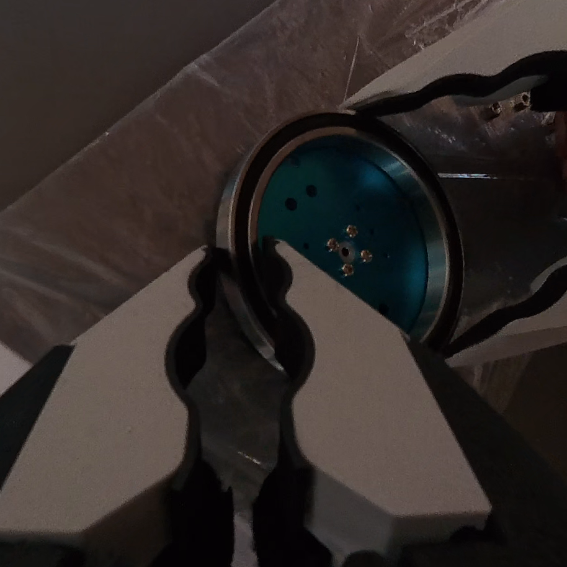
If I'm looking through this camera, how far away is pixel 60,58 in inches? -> 5.6 inches.
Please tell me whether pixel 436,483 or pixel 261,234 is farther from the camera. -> Pixel 261,234.
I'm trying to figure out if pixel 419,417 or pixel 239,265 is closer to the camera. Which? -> Pixel 419,417.
